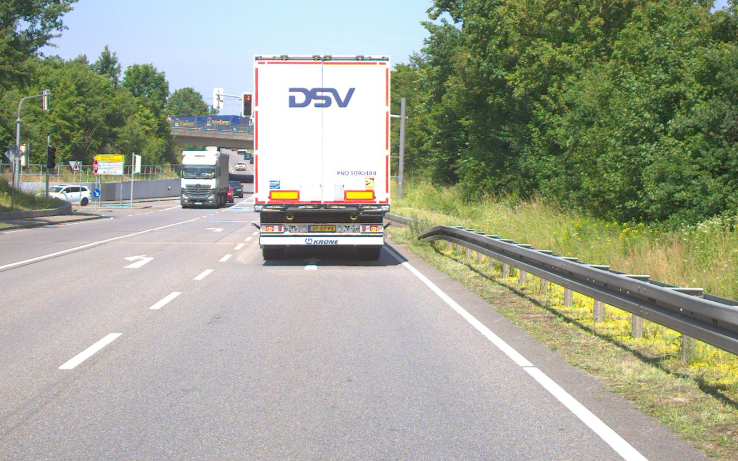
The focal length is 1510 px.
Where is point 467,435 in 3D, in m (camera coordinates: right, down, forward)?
(0.60, 1.25, 9.31)

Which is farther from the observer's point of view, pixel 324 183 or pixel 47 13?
pixel 47 13

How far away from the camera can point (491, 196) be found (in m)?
57.1

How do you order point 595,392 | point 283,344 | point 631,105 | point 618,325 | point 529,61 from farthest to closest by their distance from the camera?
point 529,61
point 631,105
point 618,325
point 283,344
point 595,392

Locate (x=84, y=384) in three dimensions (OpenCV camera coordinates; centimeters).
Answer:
(-217, 117, 1151)

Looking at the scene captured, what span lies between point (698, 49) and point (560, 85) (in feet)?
56.1

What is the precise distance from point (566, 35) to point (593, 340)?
32081 mm

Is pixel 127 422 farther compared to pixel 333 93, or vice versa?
pixel 333 93

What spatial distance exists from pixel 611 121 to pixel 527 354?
76.9 feet

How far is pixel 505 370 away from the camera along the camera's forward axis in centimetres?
1259

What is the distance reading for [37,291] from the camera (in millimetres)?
20725

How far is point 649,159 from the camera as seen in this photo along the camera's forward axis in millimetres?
30695

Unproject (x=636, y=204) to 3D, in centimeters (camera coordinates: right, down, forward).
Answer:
(576, -55, 3254)

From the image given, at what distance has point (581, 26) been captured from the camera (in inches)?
1816

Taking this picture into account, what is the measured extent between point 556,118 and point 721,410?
36778 millimetres

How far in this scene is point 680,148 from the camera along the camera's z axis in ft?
96.7

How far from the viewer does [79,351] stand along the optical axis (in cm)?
1364

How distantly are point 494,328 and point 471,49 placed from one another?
4340cm

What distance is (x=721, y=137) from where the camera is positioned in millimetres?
28452

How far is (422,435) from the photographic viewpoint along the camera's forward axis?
925 cm

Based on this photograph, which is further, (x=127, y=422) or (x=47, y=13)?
(x=47, y=13)

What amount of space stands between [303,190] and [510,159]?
93.0 ft

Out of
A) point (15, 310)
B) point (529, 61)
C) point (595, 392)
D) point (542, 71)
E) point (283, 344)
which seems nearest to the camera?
point (595, 392)
